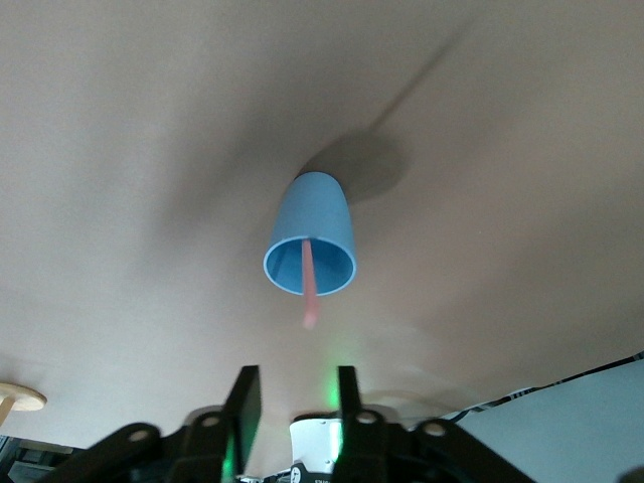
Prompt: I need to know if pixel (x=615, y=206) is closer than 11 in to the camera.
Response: No

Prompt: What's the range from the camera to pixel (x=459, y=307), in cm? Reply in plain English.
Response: Along the camera's viewing axis, pixel (x=459, y=307) is 55.1 cm out.

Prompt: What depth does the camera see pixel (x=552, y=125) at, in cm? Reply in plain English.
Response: From the lens, pixel (x=552, y=125) is about 34.2 cm away.

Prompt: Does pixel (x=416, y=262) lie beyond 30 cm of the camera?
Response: Yes

